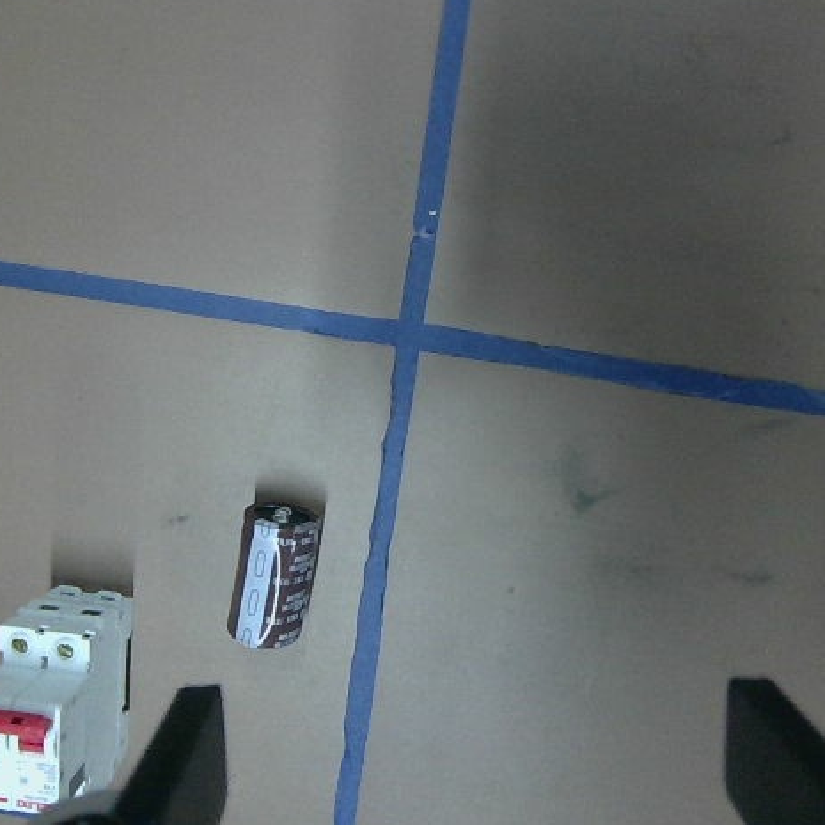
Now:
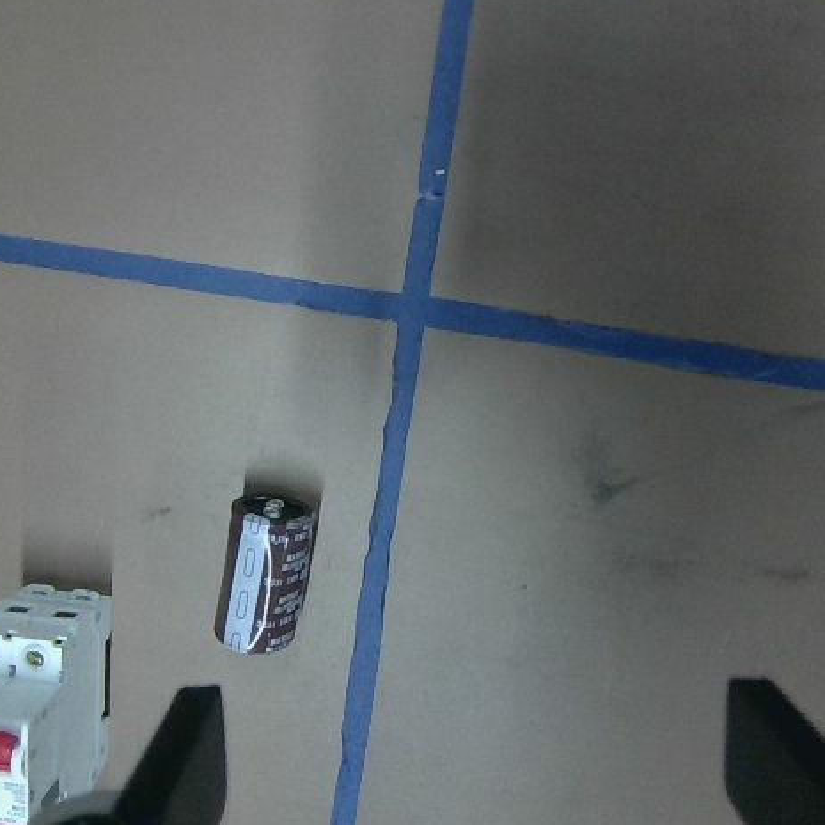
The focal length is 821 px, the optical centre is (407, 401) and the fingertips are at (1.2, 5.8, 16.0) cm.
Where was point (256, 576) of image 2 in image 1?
[266, 576]
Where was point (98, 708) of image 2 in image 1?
[119, 702]
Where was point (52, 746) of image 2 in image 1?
[80, 731]
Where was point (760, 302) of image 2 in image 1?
[721, 329]
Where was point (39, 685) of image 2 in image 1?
[69, 675]
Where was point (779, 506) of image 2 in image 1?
[743, 515]
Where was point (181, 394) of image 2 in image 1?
[200, 412]
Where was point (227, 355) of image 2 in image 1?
[242, 376]
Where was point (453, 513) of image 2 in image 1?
[446, 520]
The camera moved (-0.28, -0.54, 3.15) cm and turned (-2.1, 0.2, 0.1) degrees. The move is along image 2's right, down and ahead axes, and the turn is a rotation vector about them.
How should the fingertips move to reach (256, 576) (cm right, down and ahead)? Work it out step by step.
Same point in image 1: (266, 576)
Lens distortion: small
Corrected for the turn = (266, 576) rotated by (2.1, -0.2, -0.1) degrees = (264, 545)
Parallax in y = 545 - 576 = -31 px
Pixels from centre = 545 - 401 = 144 px
Depth = (focal length · move down - pixels from centre · move ahead) / parallax = (821 · (-0.54) - 144 · 3.15) / (-31) = (-443.34 - 453.6) / (-31) = -896.94 / (-31) = 28.9 cm
Right of the camera = (x - centre x) · depth / focal length = (256 - 407) · 28.9 / 821 = -5.3 cm
Down from the camera = (y - centre y) · depth / focal length = (576 - 401) · 28.9 / 821 = 6.2 cm
From the fingertips = (right, down, depth) - fingertips = (-5.3, 6.2, 28.9) - (1.2, 5.8, 16.0) = (-6.5, 0.4, 12.9) cm
If I closed now, would that point be between the fingertips? no
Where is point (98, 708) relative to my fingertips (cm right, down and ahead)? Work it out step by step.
Same point in image 1: (119, 702)
Lens distortion: small
Corrected for the turn = (119, 702) rotated by (2.1, -0.2, -0.1) degrees = (120, 669)
Parallax in y = 669 - 708 = -39 px
Pixels from centre = 669 - 401 = 268 px
Depth = (focal length · move down - pixels from centre · move ahead) / parallax = (821 · (-0.54) - 268 · 3.15) / (-39) = (-443.34 - 844.2) / (-39) = -1287.54 / (-39) = 33.0 cm
Right of the camera = (x - centre x) · depth / focal length = (98 - 407) · 33.0 / 821 = -12.4 cm
Down from the camera = (y - centre y) · depth / focal length = (708 - 401) · 33.0 / 821 = 12.3 cm
From the fingertips = (right, down, depth) - fingertips = (-12.4, 12.3, 33.0) - (1.2, 5.8, 16.0) = (-13.6, 6.5, 17.0) cm
If I closed now, would that point be between the fingertips? no
